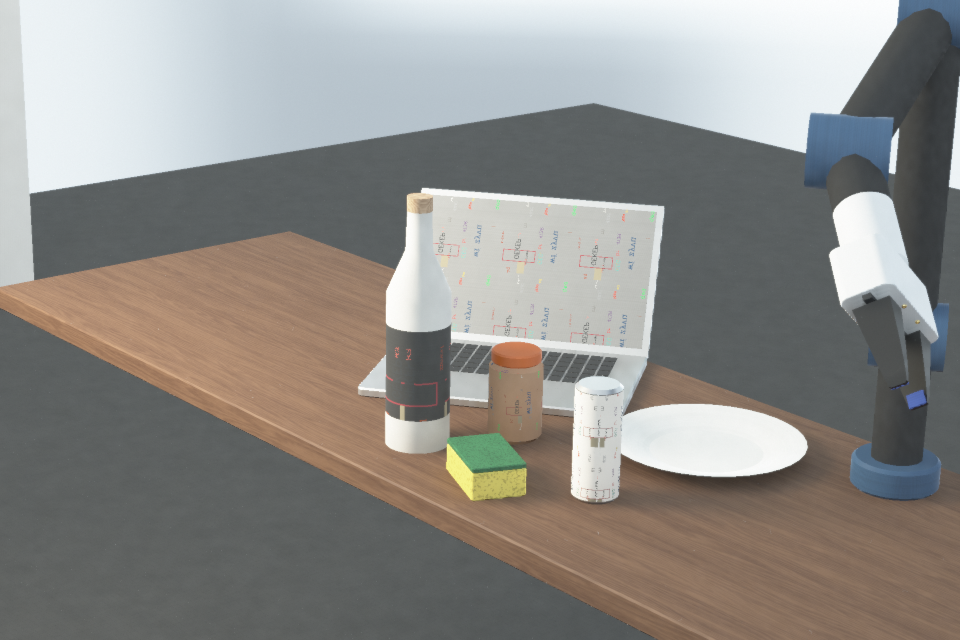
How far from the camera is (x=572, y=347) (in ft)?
8.530

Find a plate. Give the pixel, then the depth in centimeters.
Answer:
(710, 440), 231.2 centimeters

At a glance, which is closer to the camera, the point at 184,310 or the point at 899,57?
the point at 899,57

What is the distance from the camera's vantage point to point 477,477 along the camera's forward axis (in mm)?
2123

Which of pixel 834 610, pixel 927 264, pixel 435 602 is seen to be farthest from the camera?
pixel 435 602

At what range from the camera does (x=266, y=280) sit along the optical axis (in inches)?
114.92

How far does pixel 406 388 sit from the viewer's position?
7.351 ft

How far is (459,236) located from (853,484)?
2.350 feet

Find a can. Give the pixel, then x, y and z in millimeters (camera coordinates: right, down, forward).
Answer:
[597, 440], at (128, 131, 2104)

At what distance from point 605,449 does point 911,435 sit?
34.7cm

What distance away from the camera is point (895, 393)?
7.027 ft

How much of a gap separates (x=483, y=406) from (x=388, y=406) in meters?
0.180

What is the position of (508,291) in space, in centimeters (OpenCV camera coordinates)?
(3.9, -3.9, 263.0)

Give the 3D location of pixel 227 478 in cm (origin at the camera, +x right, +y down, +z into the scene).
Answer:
(-58.2, 36.5, 445.8)

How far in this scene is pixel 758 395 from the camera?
5.067 m

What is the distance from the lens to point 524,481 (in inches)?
84.35

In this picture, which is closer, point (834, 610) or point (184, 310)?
point (834, 610)

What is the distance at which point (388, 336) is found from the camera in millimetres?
2242

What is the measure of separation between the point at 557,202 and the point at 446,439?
0.490 metres
